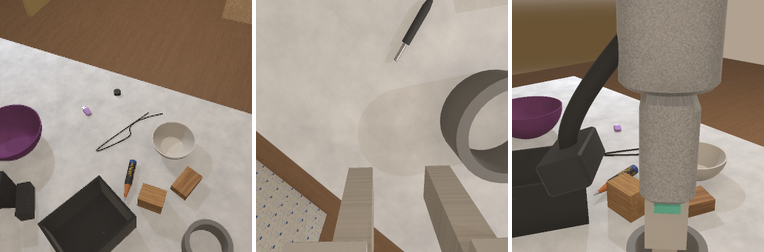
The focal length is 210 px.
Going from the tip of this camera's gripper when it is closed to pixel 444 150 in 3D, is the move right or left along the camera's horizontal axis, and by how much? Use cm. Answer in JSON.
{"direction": "right", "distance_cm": 6.1}

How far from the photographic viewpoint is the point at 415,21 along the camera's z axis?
183 mm

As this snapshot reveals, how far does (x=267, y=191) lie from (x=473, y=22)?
124.2 centimetres

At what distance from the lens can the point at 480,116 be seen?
0.22 m

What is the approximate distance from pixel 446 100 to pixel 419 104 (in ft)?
0.09

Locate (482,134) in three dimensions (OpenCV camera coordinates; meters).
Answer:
(0.108, 0.009, 0.227)

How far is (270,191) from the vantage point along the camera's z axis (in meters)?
1.12

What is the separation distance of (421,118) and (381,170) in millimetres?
75

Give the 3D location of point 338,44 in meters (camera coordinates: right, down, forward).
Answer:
(-0.041, -0.077, 0.195)

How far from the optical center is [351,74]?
20.4 cm

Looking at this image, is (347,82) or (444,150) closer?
(347,82)

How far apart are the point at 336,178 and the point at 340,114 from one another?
7.9 centimetres

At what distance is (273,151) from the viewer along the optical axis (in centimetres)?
118.7

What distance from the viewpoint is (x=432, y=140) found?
22.9 cm

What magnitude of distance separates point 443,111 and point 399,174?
8.9 cm

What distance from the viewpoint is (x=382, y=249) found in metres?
1.45

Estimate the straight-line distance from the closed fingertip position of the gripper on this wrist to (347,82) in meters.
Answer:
0.13

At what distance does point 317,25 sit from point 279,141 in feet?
0.42

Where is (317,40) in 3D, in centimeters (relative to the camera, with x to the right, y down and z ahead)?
(-6.1, -8.1, 19.3)

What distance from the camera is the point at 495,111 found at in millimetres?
219

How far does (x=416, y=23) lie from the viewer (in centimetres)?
18.3
